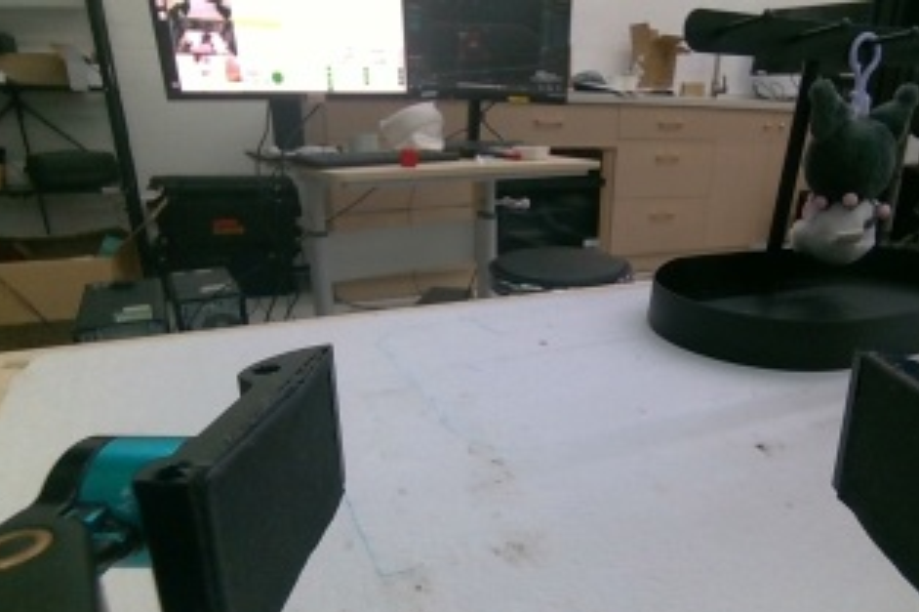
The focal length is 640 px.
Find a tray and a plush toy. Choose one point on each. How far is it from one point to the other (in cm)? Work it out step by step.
Tray: at (882, 294), depth ≈ 51.8 cm
Plush toy: at (856, 139), depth ≈ 43.8 cm
Gap in the image plane ≈ 11.9 cm
Depth gap = 51.8 - 43.8 = 8.0 cm
Distance = √(gap in the image plane² + depth gap²) = √(11.9² + 8.0²) = 14.3 cm
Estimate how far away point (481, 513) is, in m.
0.229
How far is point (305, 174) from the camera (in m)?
1.445
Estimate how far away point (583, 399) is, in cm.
31.9
